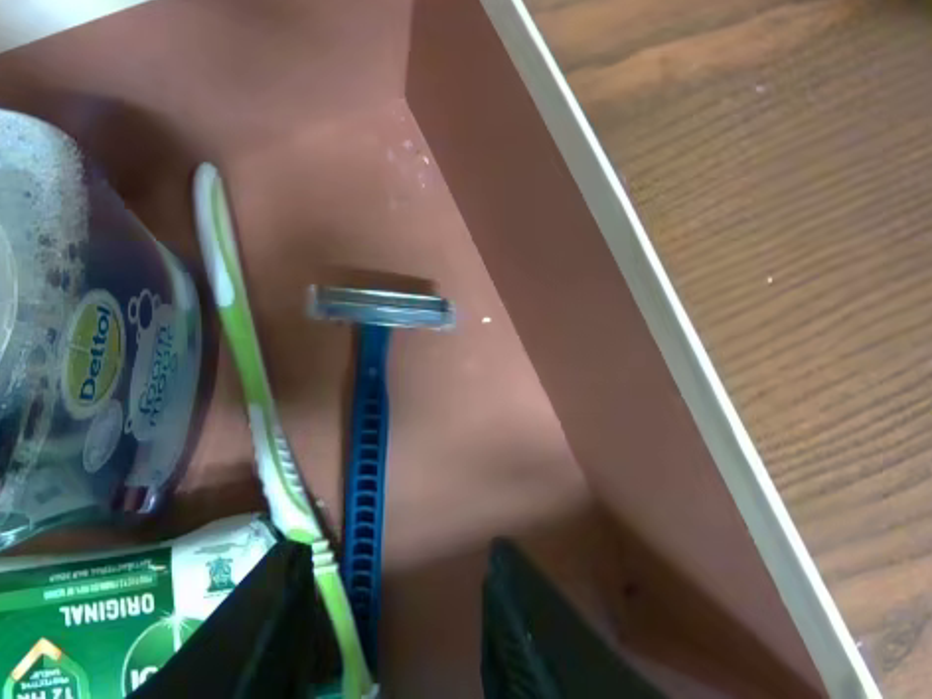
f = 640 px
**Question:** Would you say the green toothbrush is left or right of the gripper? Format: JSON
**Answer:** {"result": "left"}

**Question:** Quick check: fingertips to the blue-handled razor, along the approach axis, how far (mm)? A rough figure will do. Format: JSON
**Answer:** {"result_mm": 111}

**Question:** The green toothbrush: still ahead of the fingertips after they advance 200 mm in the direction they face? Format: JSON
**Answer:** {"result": false}

